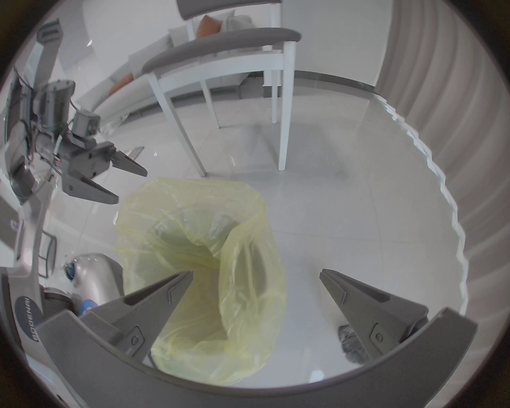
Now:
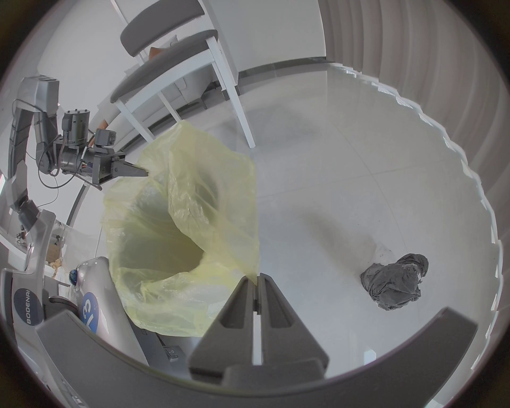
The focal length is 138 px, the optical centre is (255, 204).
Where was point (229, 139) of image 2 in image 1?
[258, 148]
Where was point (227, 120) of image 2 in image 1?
[260, 123]
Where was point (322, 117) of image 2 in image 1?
[356, 160]
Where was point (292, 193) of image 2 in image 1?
[307, 238]
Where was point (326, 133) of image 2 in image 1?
[355, 181]
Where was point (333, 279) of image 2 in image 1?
[317, 325]
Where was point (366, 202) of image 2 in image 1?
[367, 267]
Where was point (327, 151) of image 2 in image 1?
[351, 203]
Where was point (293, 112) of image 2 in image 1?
[330, 143]
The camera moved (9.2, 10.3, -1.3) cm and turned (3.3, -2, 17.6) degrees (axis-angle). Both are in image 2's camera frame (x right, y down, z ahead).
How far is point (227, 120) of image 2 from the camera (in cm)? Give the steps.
In image 1: (260, 123)
Lens distortion: too large to triangulate
Estimated depth ≈ 76.9 cm
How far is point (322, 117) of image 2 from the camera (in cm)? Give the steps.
In image 1: (356, 160)
Lens distortion: too large to triangulate
Estimated depth ≈ 55.0 cm
